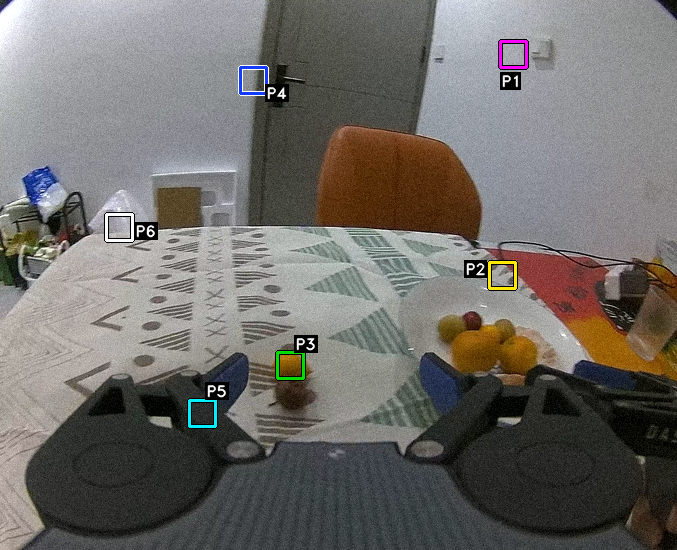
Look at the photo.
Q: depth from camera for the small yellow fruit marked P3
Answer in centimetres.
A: 23cm.
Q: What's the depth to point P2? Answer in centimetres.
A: 42cm.
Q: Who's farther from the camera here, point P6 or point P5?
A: Point P6.
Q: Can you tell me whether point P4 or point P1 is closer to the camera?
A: Point P1.
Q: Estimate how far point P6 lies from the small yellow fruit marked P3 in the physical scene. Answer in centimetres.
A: 147cm.
